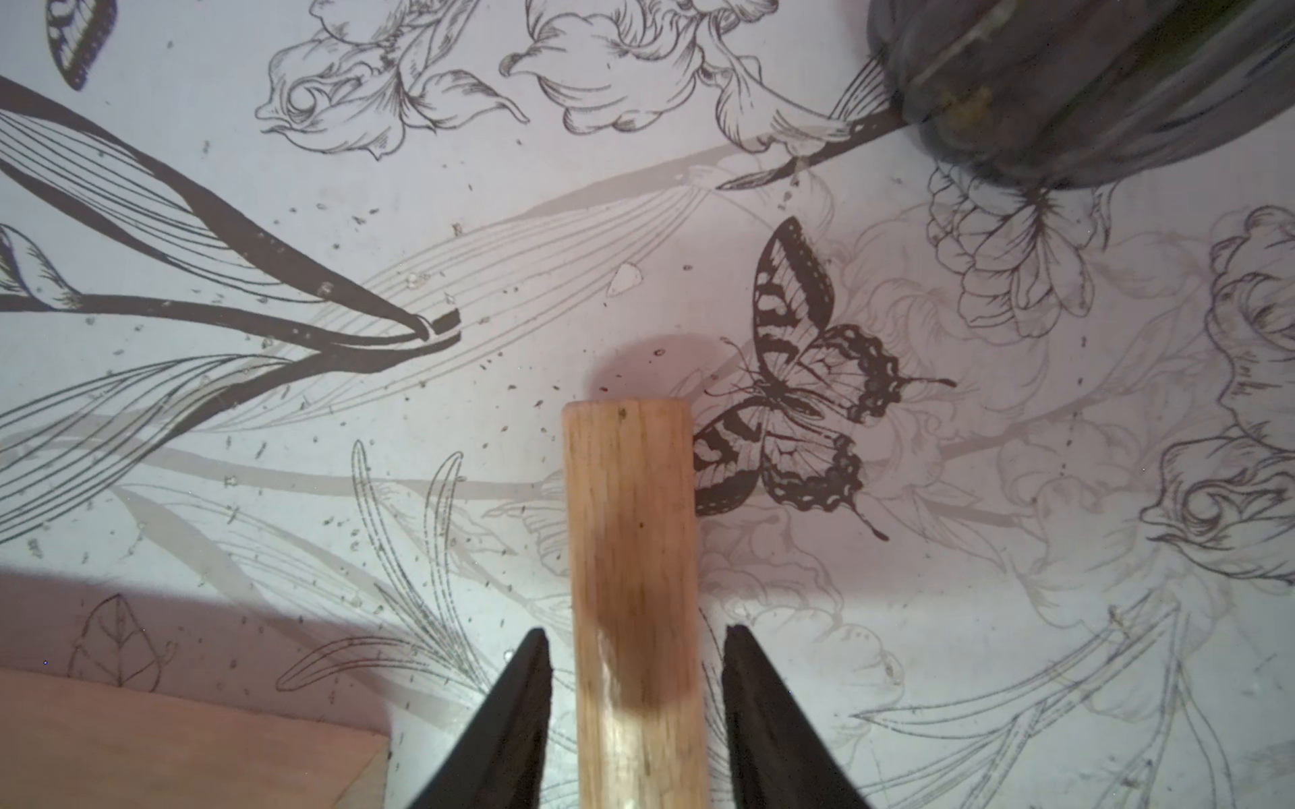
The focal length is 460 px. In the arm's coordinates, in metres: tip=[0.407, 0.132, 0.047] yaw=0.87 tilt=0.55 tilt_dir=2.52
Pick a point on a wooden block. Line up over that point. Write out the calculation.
Wooden block: at (96, 745)
Going straight down, the gripper lands at: (642, 630)
Gap right in the image ~ -0.141 m
Gap up in the image ~ -0.033 m
Image right, in the arm's axes = (cos(yaw), sin(yaw)) = (cos(0.87), sin(0.87)) = (0.645, 0.764)
Image up, in the arm's axes = (-sin(yaw), cos(yaw)) = (-0.764, 0.645)
Move = gap right * image right + gap up * image up = -0.141 * (0.645, 0.764) + (-0.033) * (-0.764, 0.645) = (-0.066, -0.129) m
New position = tip + move = (0.407, 0.132) + (-0.066, -0.129) = (0.341, 0.003) m
Distance to move = sqrt((-0.066)**2 + (-0.129)**2) = 0.145 m
Lined up before the move (within 0.02 m)? 0.145 >= 0.02, so no
